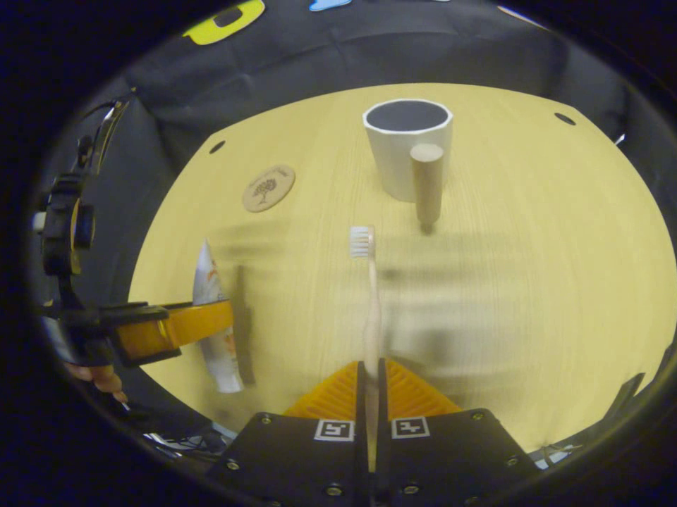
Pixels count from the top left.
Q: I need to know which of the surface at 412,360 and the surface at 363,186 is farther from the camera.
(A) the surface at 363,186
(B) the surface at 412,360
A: A
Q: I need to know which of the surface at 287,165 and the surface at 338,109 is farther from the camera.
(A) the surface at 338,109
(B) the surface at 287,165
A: A
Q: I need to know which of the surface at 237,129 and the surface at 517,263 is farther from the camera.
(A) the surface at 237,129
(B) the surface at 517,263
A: A
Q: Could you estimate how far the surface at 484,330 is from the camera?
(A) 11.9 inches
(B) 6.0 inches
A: B
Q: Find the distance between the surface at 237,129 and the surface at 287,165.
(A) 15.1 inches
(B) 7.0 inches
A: A
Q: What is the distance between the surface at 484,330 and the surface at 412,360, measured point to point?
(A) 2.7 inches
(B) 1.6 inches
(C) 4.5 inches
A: A
